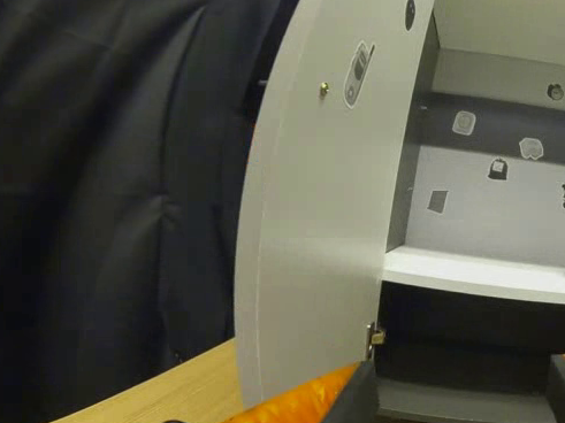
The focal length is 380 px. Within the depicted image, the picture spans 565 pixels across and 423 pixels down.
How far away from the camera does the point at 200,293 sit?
49.71 inches

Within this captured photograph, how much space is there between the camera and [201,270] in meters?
1.259

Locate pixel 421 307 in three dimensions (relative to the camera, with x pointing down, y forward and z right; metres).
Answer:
(0.248, 0.754, 0.295)

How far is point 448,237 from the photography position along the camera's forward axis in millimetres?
713

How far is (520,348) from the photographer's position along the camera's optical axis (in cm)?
65.4

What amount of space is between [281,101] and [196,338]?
125.0 centimetres

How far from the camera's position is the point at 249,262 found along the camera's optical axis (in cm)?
20.4

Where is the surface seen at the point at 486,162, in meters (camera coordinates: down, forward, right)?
(-0.117, 0.665, 0.413)

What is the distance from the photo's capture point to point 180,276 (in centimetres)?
121.0

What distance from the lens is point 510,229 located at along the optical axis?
65.0 cm

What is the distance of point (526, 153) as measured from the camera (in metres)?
0.624

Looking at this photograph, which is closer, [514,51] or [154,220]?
[514,51]

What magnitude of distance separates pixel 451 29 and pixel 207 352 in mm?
1121

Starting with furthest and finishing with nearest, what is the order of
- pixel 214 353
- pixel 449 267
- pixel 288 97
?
1. pixel 214 353
2. pixel 449 267
3. pixel 288 97

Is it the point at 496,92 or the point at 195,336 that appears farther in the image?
the point at 195,336

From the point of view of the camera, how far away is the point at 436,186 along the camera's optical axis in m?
0.716

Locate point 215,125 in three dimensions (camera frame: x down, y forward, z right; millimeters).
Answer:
(-311, 1221, -246)

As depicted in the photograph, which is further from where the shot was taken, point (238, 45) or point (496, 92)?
point (238, 45)

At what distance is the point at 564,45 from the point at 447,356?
79.7 centimetres

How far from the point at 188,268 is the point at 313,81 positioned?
1110 millimetres

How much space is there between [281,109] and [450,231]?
2.073ft

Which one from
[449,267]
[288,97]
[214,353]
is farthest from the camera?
[214,353]

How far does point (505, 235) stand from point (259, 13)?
1.220 metres
